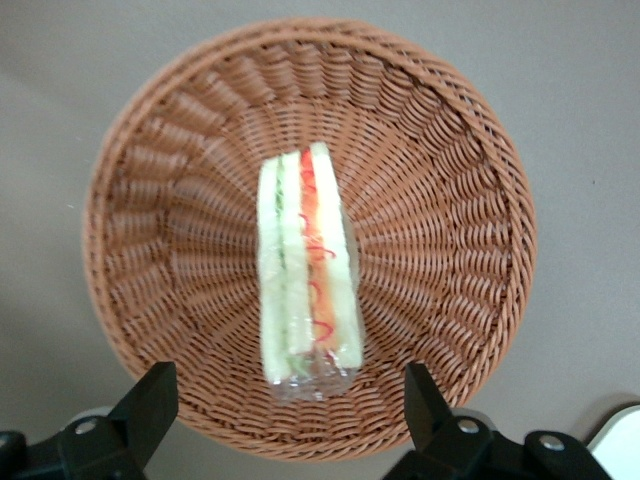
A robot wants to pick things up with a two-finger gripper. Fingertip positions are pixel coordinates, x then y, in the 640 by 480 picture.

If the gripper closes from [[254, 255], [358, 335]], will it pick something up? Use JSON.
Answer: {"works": false, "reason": "finger_hits_object"}

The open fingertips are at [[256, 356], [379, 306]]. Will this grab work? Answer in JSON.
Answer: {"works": true}

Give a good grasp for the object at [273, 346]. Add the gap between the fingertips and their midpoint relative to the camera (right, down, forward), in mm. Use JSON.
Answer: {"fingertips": [[246, 317], [369, 273]], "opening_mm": 71, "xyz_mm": [-8, 27, 208]}

